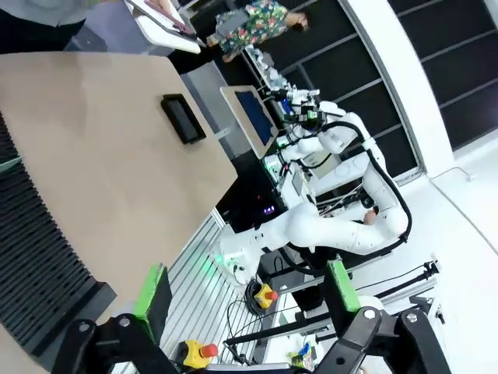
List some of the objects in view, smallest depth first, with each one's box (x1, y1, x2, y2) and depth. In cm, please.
- black ribbed plastic rack: [0, 114, 116, 371], 31.3 cm
- dark blue cloth: [236, 91, 272, 145], 238.3 cm

